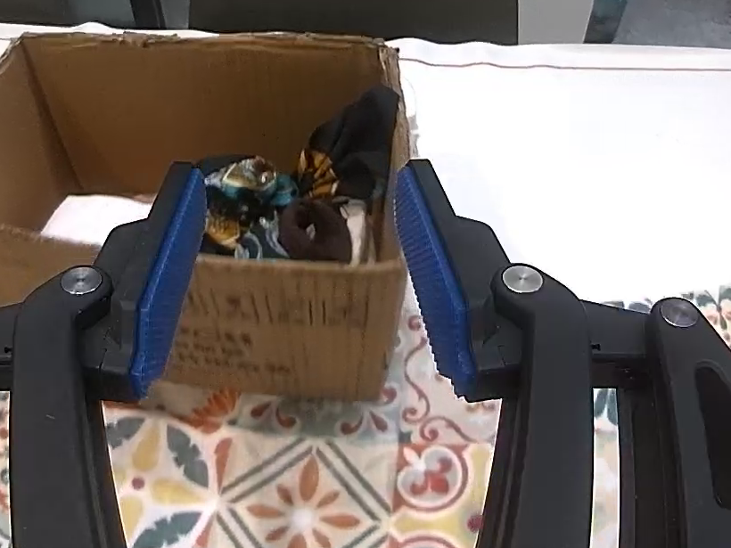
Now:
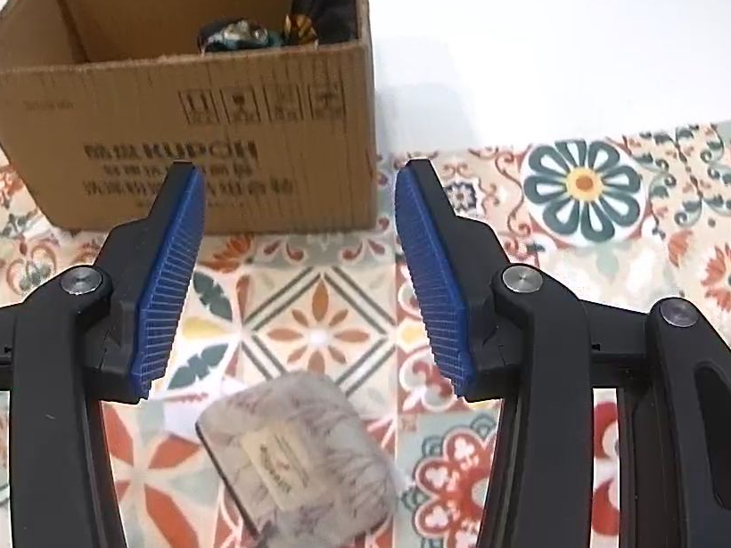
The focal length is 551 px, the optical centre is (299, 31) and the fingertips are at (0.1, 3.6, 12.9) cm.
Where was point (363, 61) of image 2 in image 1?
[397, 280]
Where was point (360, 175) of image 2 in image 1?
[372, 369]
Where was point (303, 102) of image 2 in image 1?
[315, 312]
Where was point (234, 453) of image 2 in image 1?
out of view
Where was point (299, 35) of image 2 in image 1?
[315, 176]
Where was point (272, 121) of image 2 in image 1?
[274, 323]
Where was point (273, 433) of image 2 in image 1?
out of view
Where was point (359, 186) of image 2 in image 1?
[369, 376]
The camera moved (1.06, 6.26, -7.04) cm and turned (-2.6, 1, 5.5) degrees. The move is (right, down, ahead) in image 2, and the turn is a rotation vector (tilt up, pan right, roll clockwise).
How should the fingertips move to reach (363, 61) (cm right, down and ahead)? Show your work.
Same point in image 1: (397, 280)
Lens distortion: too large to triangulate
Estimated depth ≈ 25.3 cm
Right of the camera = (x - centre x) * depth / focal length = (363 - 299) * 25.3 / 551 = 2.9 cm
Down from the camera = (y - centre y) * depth / focal length = (61 - 31) * 25.3 / 551 = 1.4 cm
Offset = (right, down, depth) - fingertips = (2.9, 1.4, 25.3) - (0.1, 3.6, 12.9) = (2.8, -2.2, 12.4) cm
Between the fingers? no
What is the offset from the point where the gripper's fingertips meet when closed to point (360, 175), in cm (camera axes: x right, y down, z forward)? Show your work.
Same point in image 1: (372, 369)
Lens distortion: too large to triangulate
Estimated depth ≈ 29.8 cm
Right of the camera ≈ 3.4 cm
Down from the camera ≈ 8.1 cm
Offset = (right, down, depth) - fingertips = (3.4, 8.1, 29.8) - (0.1, 3.6, 12.9) = (3.3, 4.5, 16.9) cm
Between the fingers? no
